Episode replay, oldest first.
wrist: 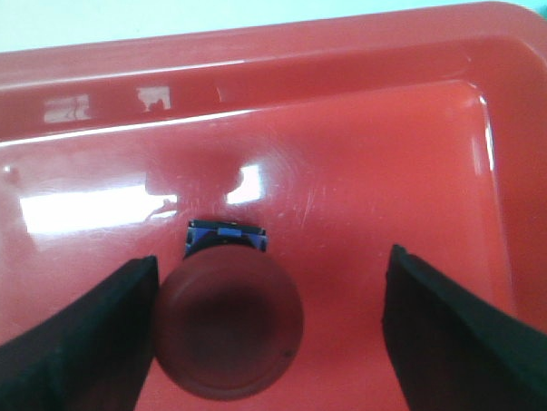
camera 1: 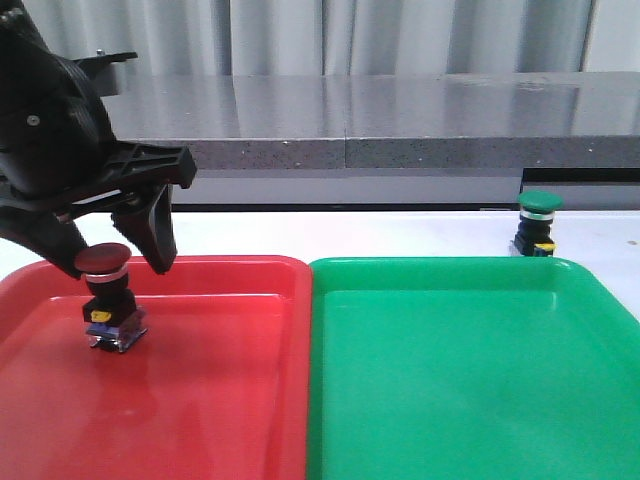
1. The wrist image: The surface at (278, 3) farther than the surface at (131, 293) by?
4 in
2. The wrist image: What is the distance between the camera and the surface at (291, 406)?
8 in
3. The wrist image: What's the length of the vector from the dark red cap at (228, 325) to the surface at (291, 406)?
4 in
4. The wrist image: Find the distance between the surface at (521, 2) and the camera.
8 in
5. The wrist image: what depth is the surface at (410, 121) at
8 in
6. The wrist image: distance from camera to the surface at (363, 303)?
8 in
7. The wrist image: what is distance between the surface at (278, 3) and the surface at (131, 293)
6 in
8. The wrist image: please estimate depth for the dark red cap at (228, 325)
4 in
